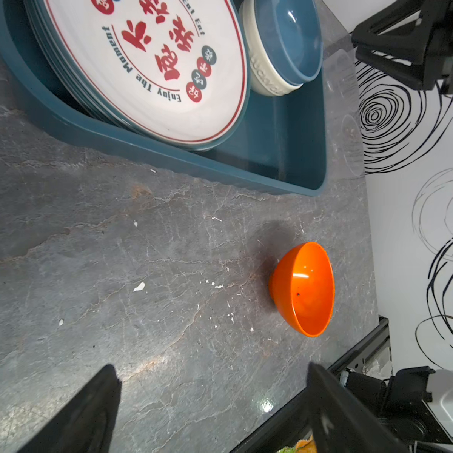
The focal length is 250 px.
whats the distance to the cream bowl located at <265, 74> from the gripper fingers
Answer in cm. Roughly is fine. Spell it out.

Thirty centimetres.

